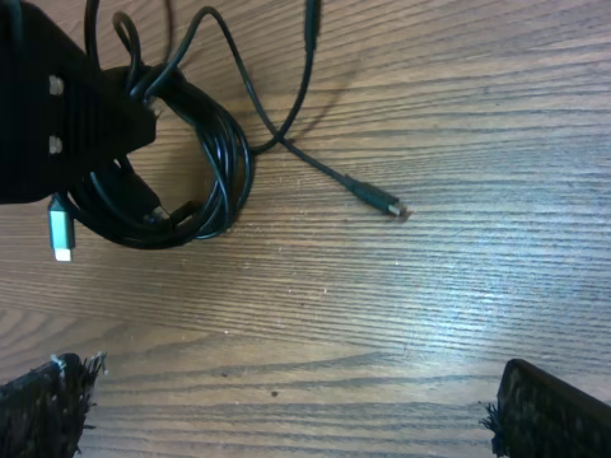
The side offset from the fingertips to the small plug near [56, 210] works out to 119 millimetres to the left.
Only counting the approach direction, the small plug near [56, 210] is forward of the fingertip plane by 112 millimetres.
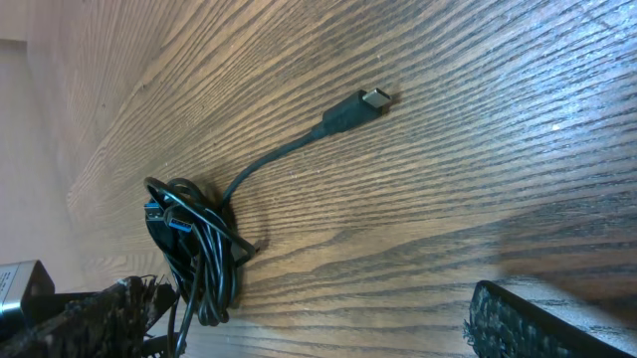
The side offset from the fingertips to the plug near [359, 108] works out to 16 millimetres to the right.
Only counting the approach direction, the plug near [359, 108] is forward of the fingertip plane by 47 millimetres.
